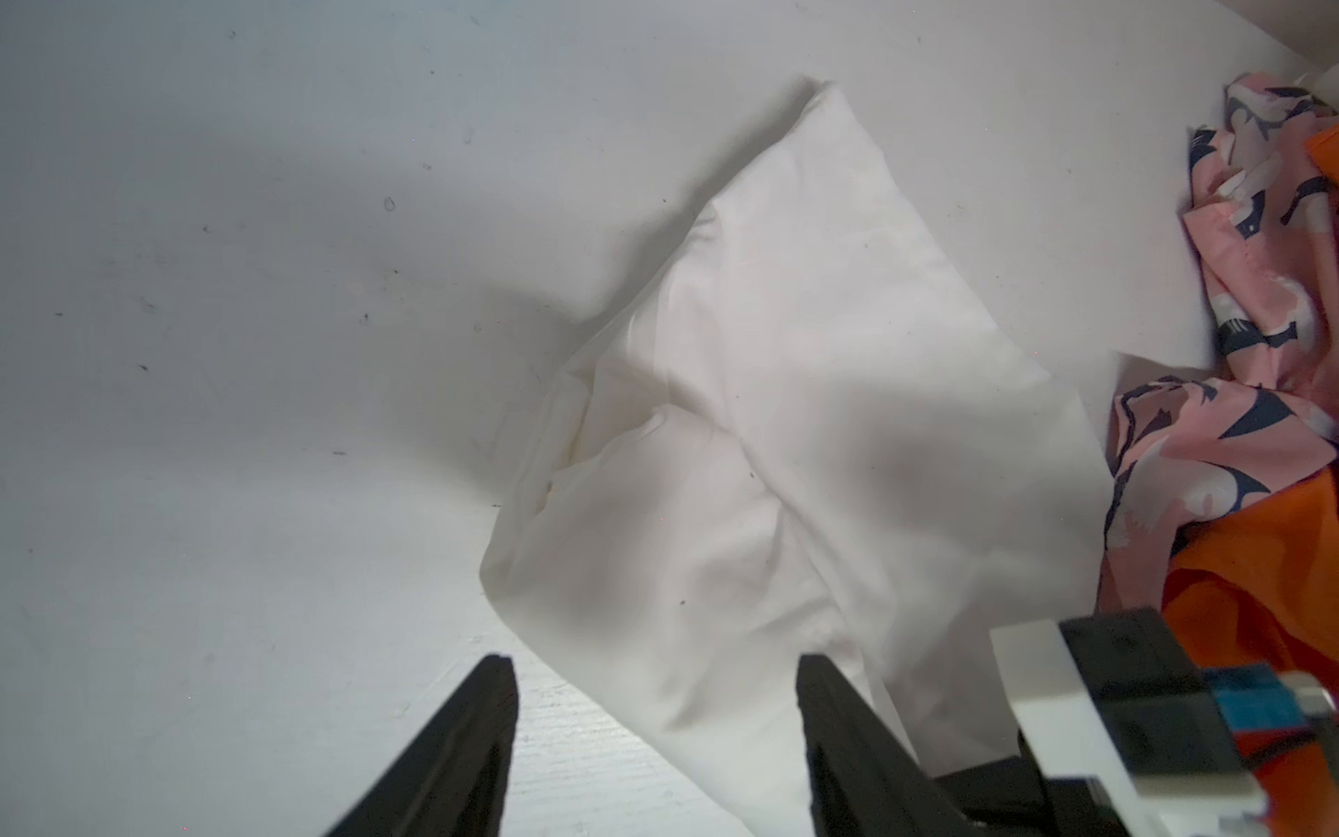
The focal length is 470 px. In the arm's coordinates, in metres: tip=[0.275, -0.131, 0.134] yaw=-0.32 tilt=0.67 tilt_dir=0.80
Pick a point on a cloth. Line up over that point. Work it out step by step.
Cloth: at (811, 469)
Spot straight below the gripper: (573, 566)
Error right in the image ≈ 0.125 m
Error up in the image ≈ 0.040 m
Image right, in the arm's axes = (cos(yaw), sin(yaw)) = (cos(-0.32), sin(-0.32)) = (0.949, -0.315)
Image up, in the arm's axes = (-sin(yaw), cos(yaw)) = (0.315, 0.949)
Move = error right * image right + error up * image up = 0.125 * (0.949, -0.315) + 0.040 * (0.315, 0.949) = (0.131, -0.001) m
Goal = tip + move = (0.275, -0.131) + (0.131, -0.001) = (0.406, -0.132) m
Length of the move = sqrt(0.131^2 + (-0.001)^2) = 0.131 m
Lined up to begin with (within 0.02 m)? 0.131 >= 0.02, so no
